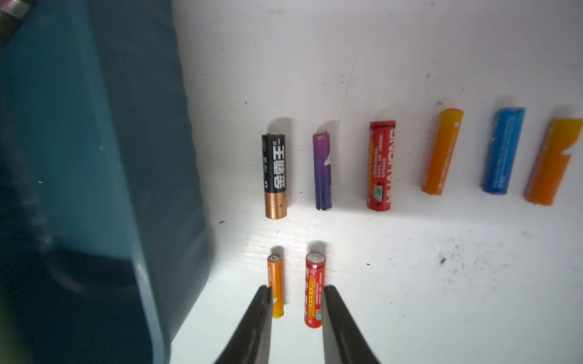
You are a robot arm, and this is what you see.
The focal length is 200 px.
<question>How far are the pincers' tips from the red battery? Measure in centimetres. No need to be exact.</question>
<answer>5 cm</answer>
